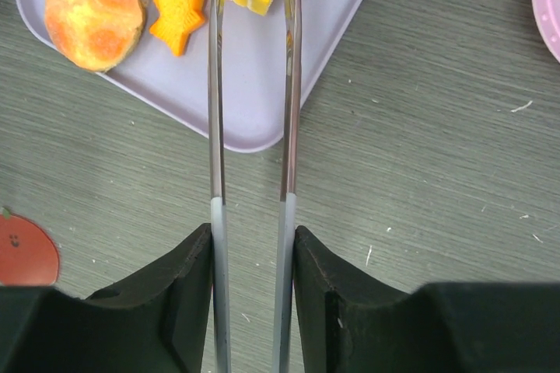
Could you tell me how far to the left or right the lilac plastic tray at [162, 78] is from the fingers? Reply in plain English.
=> Something like 6.6 cm left.
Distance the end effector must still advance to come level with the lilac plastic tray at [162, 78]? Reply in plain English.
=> About 13.8 cm.
